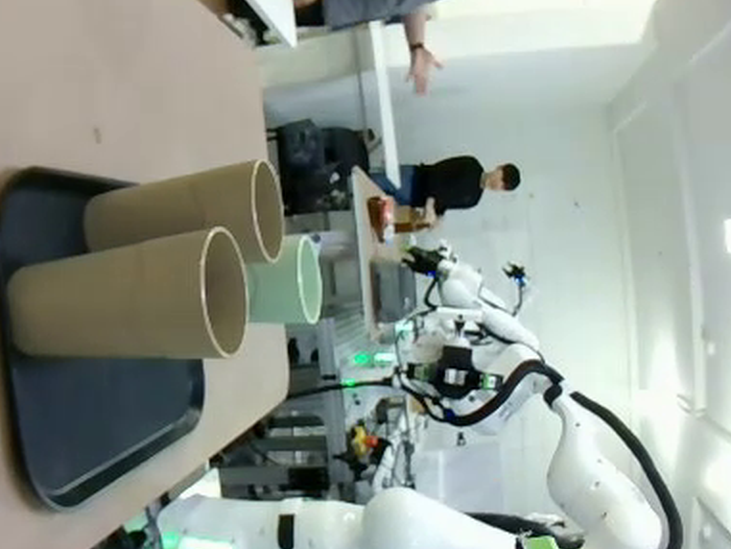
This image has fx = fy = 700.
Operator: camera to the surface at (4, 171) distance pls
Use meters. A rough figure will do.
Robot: 0.46 meters.
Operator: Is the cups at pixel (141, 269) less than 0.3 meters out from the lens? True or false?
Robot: False.
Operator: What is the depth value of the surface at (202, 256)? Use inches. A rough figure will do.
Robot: 16 inches.
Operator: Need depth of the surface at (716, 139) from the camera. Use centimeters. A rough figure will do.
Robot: 362 centimeters.
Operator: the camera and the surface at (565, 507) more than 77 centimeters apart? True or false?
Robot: True.
